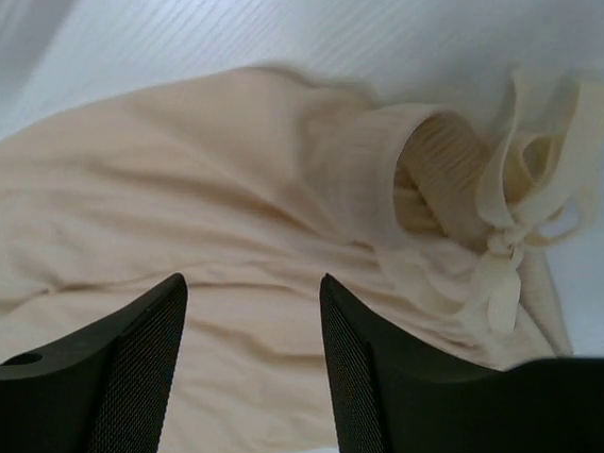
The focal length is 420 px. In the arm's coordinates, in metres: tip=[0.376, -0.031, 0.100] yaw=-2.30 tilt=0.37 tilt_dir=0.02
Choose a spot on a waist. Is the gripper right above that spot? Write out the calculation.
Waist: pixel (439, 154)
Going straight down, the gripper lands at: (297, 180)
Offset right in the picture ≈ 0.063 m
Offset up in the picture ≈ 0.024 m
Picture right, in the arm's axes = (cos(yaw), sin(yaw)) = (cos(-2.30), sin(-2.30)) = (-0.666, -0.746)
Picture up, in the arm's axes = (-sin(yaw), cos(yaw)) = (0.746, -0.666)
Move = offset right · picture right + offset up · picture up = 0.063 · (-0.666, -0.746) + 0.024 · (0.746, -0.666) = (-0.024, -0.063) m
Target = tip + move = (0.376, -0.031) + (-0.024, -0.063) = (0.352, -0.094) m
Distance to move = √((-0.024)² + (-0.063)²) = 0.067 m
Lined up (within 0.02 m)? 0.067 ≥ 0.02, so no
